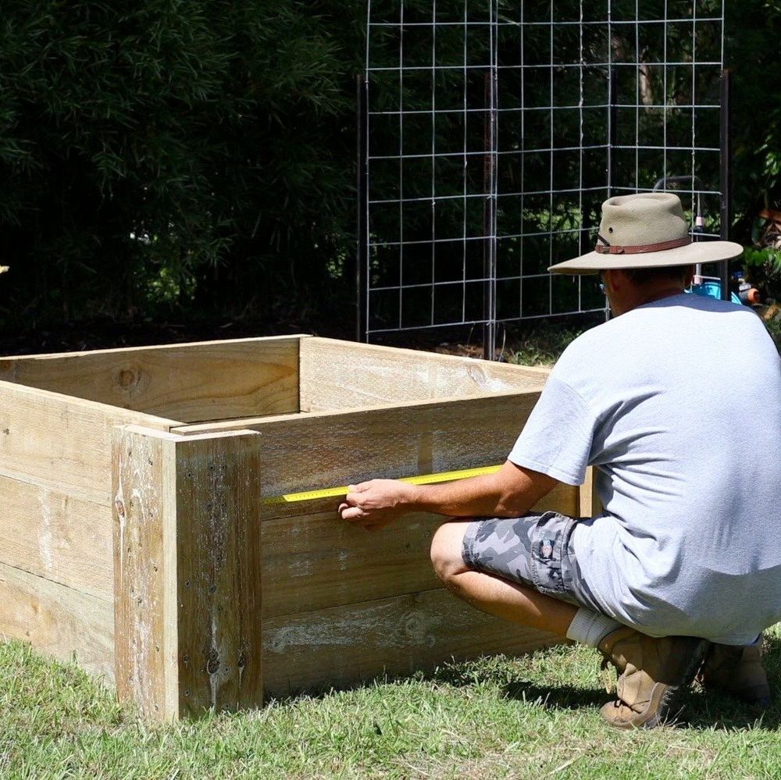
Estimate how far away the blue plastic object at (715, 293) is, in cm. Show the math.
Endpoints: (688, 288), (742, 302)
Actual size ≈ 27.9 cm
Size in the image = √((742 - 688)² + (302 - 288)²) = 56 px
Focal length ≈ 2550 px
Depth = focal length × actual size / size in the image = 2550 × 27.9 / 56 = 1270.4 cm
